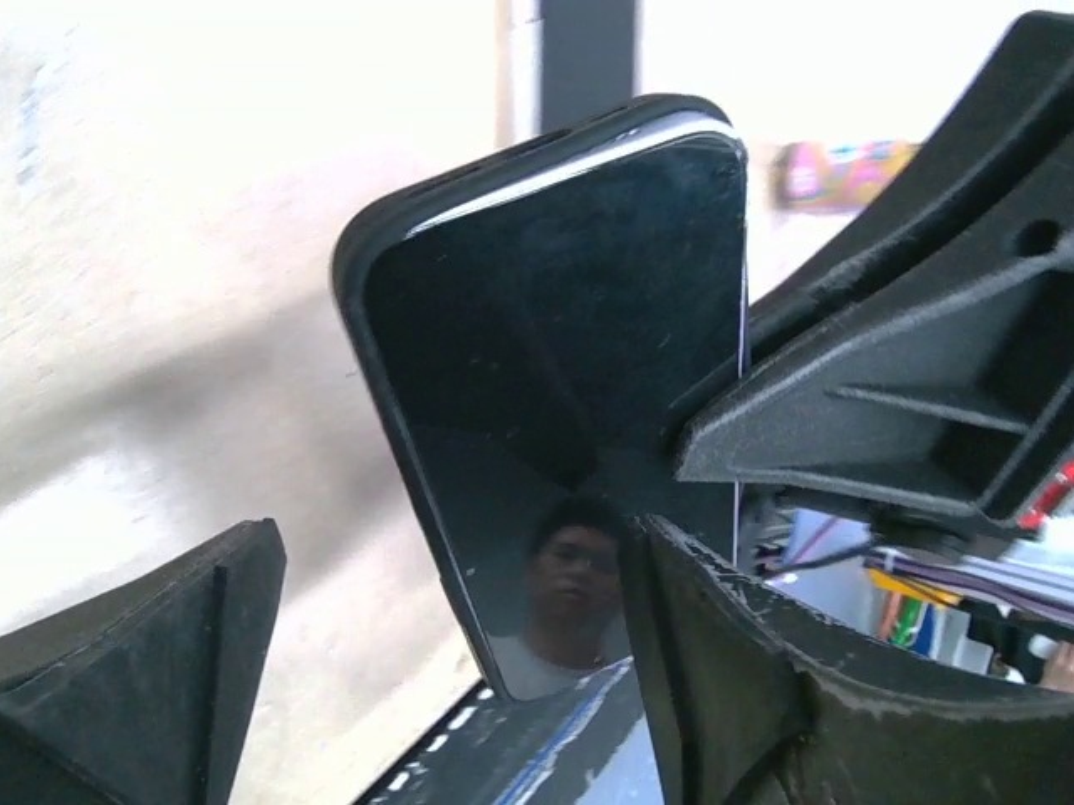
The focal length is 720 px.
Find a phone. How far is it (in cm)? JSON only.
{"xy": [541, 275], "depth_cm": 11.8}
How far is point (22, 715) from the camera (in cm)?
6.4
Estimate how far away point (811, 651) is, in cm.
7.8
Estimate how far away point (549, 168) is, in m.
0.109
